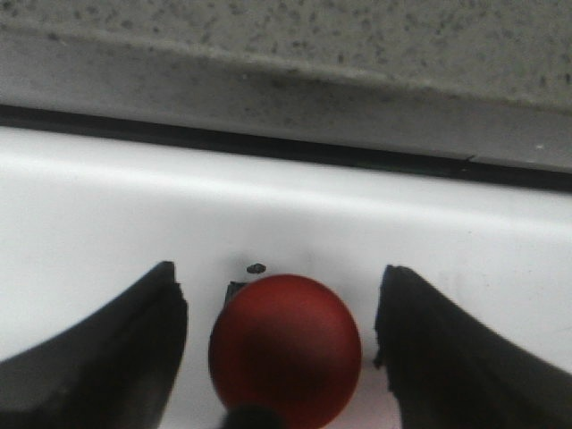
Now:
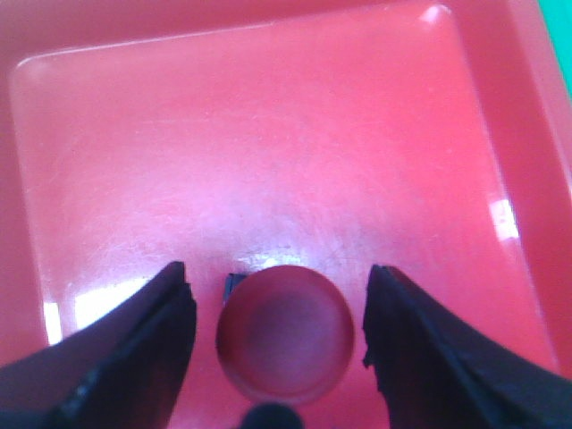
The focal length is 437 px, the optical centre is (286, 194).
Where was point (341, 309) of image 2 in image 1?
moved
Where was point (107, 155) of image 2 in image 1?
out of view
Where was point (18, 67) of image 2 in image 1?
out of view
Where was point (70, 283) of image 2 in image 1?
out of view
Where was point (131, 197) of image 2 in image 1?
out of view
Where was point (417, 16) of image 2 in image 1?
out of view
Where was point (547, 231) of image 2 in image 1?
out of view
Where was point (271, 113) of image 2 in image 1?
out of view
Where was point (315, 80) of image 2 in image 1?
out of view
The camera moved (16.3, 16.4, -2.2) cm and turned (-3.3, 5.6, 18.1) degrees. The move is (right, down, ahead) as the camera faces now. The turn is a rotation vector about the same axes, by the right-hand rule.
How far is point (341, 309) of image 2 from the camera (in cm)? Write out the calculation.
Same point in image 1: it moved, so can't triangulate
Depth ~ 12.2 cm
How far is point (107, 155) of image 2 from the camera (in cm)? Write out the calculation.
Same point in image 1: out of view, so can't triangulate
Depth ~ 19.5 cm
